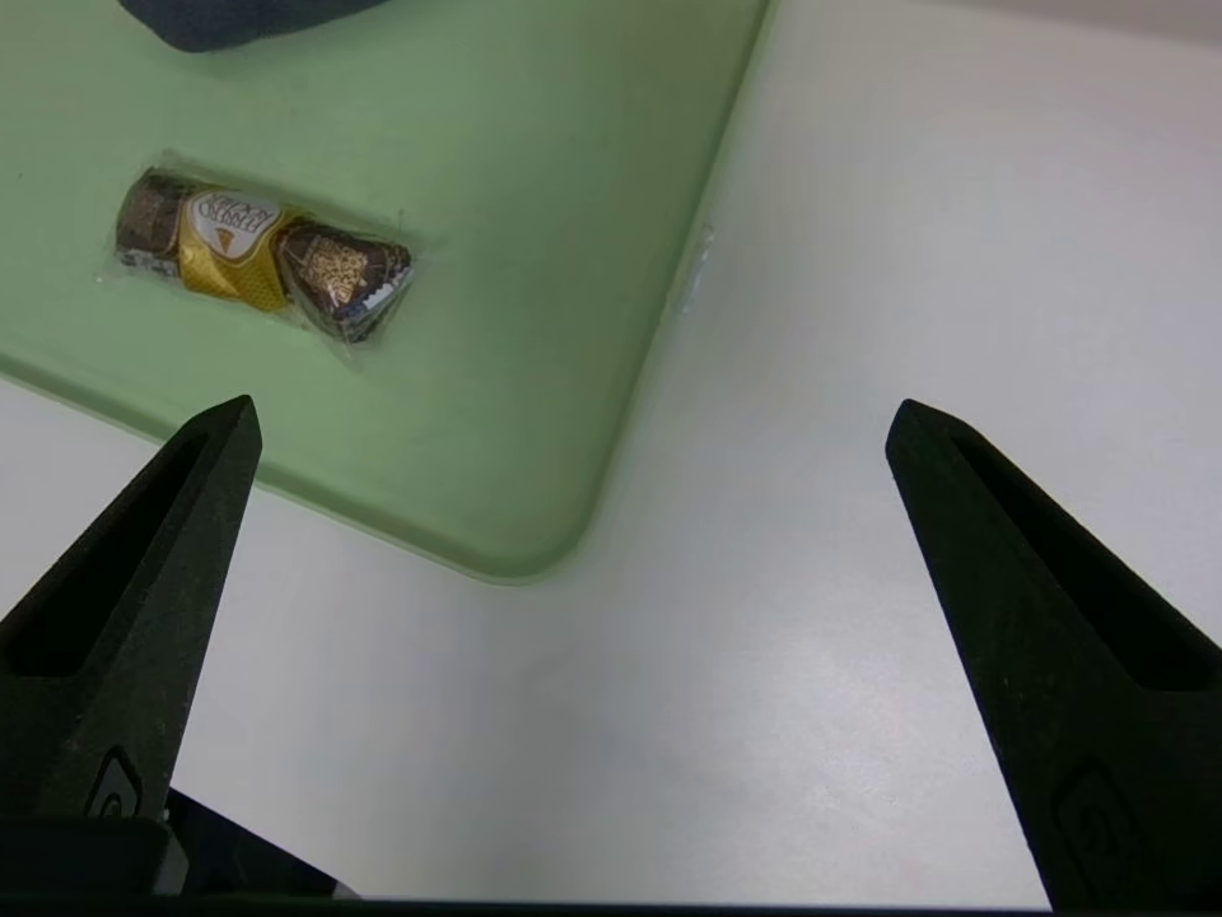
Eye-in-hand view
Q: To grasp the snack @ column 206, row 233, what opening width is needed?
A: That'd be about 0.038 m.
Q: From where this photo was taken, how far away is the green tray?
A: Depth: 0.301 m.
